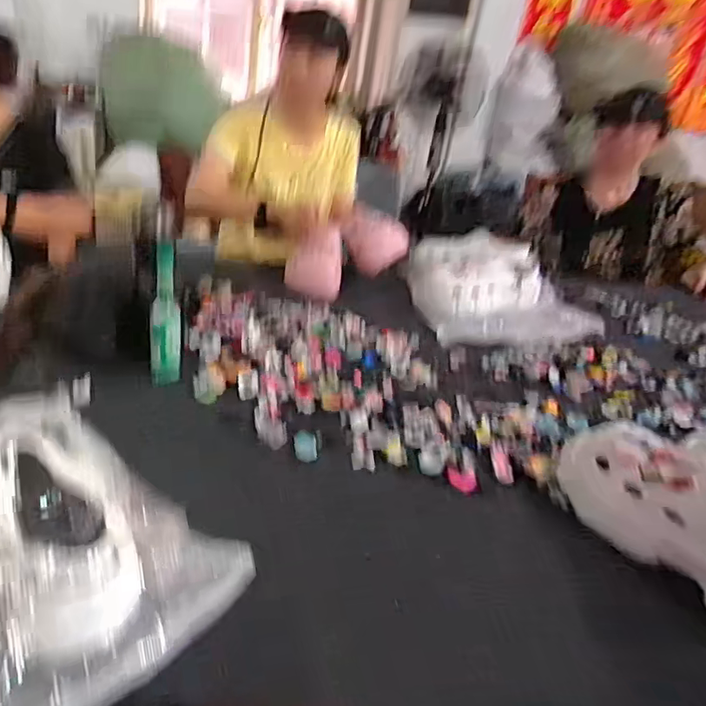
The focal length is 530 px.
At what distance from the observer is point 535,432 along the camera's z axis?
72.1 cm

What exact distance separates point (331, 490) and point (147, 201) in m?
2.479

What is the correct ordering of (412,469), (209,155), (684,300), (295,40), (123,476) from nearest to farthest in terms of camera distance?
(123,476) → (412,469) → (295,40) → (209,155) → (684,300)

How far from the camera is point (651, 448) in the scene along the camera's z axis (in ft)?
1.952

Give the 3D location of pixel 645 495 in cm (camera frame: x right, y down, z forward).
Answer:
(27.6, 13.7, 56.3)

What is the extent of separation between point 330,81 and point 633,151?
0.903 metres

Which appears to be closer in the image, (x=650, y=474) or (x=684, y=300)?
(x=650, y=474)

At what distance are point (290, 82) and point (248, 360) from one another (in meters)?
0.742

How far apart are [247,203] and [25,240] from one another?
2.007ft

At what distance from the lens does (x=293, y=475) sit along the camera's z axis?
609 mm

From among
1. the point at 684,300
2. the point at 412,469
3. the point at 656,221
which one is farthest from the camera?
the point at 656,221

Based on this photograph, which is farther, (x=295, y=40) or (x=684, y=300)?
(x=684, y=300)

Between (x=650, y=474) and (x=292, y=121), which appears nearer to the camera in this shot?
(x=650, y=474)

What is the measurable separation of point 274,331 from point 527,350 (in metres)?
0.449

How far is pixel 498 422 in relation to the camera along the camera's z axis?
0.736 m

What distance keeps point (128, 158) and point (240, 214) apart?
1.683 m

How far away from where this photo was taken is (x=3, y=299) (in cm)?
99.1

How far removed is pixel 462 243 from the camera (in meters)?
1.180

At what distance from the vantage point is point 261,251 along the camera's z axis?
1315 millimetres

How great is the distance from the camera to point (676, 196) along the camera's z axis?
1640 mm

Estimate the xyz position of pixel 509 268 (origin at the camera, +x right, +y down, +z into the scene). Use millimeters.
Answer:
(301, -167, 1106)

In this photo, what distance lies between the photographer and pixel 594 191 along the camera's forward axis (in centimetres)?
167.6

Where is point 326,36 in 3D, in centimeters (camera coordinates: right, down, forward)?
(-5.9, -67.8, 112.7)
